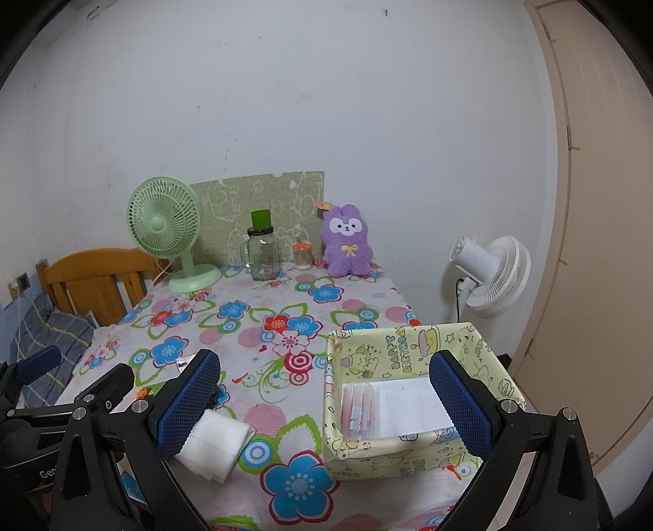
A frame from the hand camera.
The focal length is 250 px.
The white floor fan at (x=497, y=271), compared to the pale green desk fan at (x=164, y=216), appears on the right side in the image.
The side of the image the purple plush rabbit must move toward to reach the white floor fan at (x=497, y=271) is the right.
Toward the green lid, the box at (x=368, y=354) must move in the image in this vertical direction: up.
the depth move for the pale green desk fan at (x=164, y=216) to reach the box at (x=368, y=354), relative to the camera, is closer
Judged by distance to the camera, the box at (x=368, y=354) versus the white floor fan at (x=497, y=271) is closer.
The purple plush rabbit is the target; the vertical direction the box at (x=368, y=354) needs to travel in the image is up.
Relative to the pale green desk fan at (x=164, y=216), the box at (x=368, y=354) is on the right in the image.
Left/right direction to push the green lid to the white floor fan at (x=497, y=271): right.
